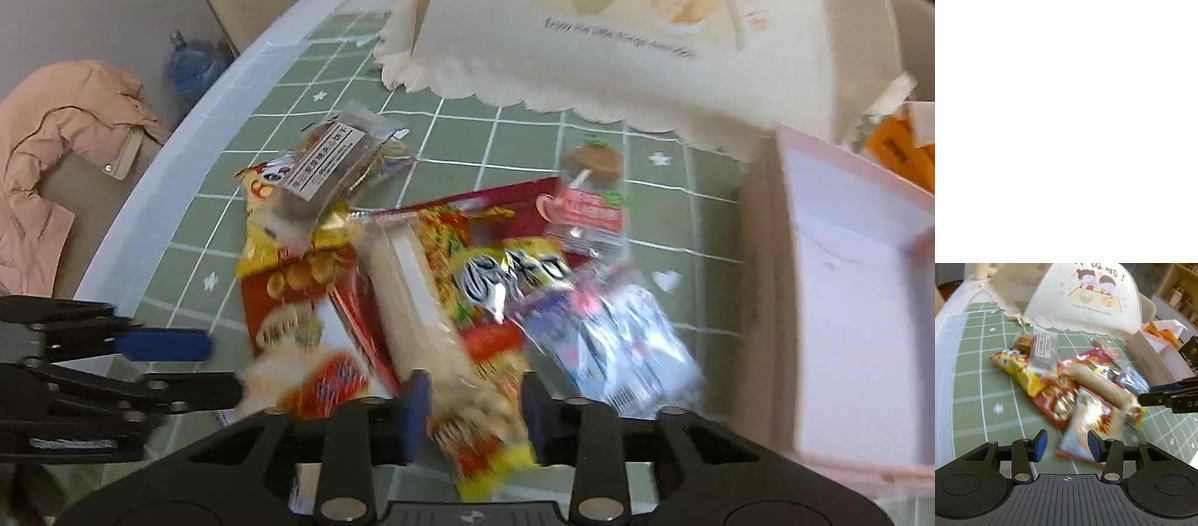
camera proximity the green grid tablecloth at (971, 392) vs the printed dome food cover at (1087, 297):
The green grid tablecloth
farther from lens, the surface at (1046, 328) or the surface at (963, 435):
The surface at (1046, 328)
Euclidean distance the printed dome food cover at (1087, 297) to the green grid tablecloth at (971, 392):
14.2 inches
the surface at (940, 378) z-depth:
7.2 inches
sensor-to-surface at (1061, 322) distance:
14.2 inches
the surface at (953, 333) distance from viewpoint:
9.7 inches
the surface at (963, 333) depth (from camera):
10.0 inches
